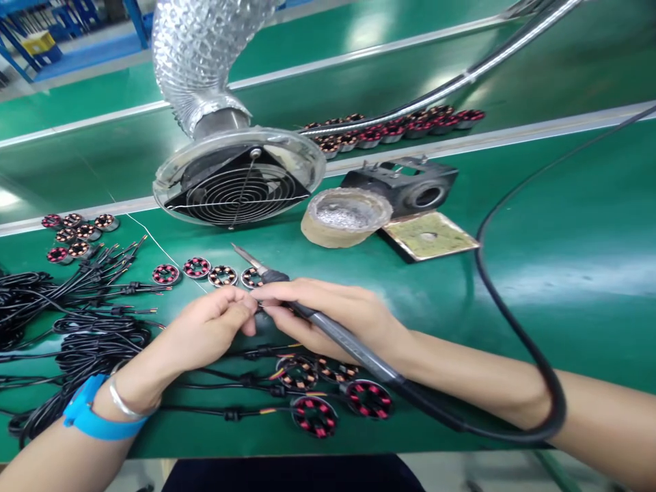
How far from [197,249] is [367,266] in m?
0.214

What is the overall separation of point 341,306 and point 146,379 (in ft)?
0.540

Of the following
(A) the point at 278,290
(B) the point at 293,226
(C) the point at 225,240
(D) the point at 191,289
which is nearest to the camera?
(A) the point at 278,290

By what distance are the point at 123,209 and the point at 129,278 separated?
6.59 inches

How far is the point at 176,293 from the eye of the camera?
23.1 centimetres

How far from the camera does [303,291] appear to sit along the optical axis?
0.175m

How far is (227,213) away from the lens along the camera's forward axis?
0.240 meters

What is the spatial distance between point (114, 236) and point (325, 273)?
1.088ft

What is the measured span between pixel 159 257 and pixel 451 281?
1.118ft

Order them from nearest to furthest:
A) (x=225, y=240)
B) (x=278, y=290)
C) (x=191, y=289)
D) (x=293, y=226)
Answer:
(x=278, y=290), (x=191, y=289), (x=225, y=240), (x=293, y=226)

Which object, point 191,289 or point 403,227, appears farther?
point 403,227

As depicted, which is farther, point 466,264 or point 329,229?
point 466,264

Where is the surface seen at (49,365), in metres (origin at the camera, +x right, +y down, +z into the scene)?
(-0.291, 0.189, 0.133)

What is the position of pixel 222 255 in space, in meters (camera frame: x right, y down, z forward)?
(-0.130, 0.018, 0.277)

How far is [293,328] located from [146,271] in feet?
0.685

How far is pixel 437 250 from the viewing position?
0.337m

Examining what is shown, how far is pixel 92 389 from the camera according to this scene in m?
0.112

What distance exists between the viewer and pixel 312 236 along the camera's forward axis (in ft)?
1.007

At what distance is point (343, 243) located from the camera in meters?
0.310

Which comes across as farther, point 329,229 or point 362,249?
point 362,249

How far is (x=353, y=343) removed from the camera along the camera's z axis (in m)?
0.172

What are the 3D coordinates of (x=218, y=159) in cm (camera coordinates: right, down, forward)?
(-8.7, -10.3, 17.9)

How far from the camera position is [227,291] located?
0.205 meters
